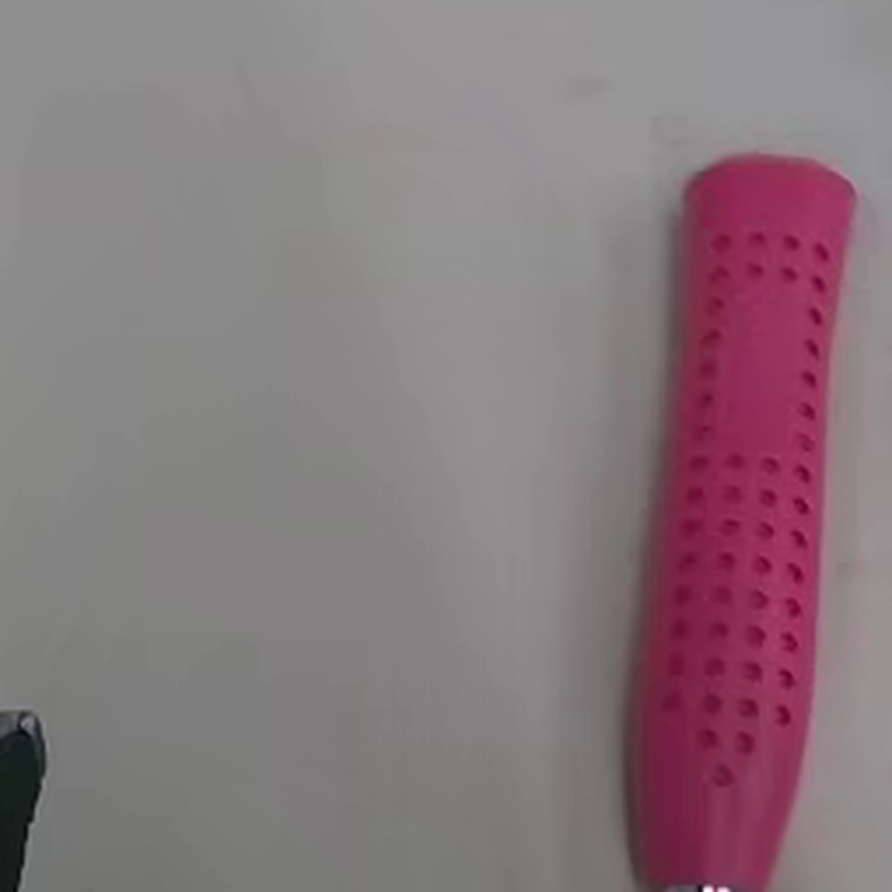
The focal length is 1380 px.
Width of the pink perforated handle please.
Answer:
19 millimetres
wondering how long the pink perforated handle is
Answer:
95 millimetres
